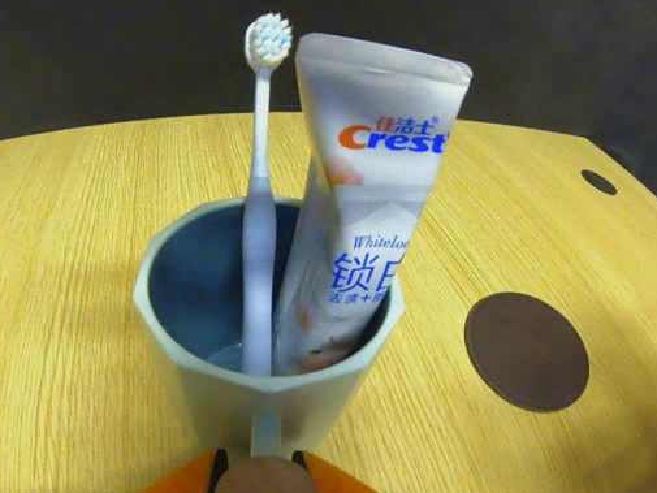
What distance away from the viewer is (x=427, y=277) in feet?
0.89

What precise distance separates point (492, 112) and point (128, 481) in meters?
0.57

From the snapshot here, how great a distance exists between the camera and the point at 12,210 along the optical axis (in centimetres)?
26.8

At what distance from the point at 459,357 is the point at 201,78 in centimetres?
36.0

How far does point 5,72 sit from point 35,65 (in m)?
0.04

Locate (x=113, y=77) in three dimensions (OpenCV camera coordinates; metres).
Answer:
(-0.200, -0.195, 0.339)

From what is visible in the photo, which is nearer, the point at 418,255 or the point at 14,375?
the point at 14,375

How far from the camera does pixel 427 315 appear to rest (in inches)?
9.64

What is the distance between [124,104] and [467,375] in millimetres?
404

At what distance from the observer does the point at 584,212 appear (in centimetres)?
37.3

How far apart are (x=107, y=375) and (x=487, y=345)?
0.712ft

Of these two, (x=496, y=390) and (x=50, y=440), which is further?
(x=496, y=390)

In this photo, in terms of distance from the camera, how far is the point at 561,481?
6.70 inches

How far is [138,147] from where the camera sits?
0.35 meters

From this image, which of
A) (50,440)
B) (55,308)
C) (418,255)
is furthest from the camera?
(418,255)

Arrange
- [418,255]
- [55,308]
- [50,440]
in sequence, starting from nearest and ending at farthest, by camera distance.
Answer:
[50,440] < [55,308] < [418,255]

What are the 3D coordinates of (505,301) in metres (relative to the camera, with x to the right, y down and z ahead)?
(0.120, 0.039, 0.261)

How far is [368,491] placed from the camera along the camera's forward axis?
0.10m

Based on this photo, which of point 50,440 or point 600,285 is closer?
point 50,440

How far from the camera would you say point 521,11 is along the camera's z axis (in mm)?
385

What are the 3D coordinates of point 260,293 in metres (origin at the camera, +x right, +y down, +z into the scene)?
(-0.023, 0.018, 0.141)

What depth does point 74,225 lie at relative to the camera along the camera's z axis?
0.27 metres

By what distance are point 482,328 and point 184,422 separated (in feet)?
0.59
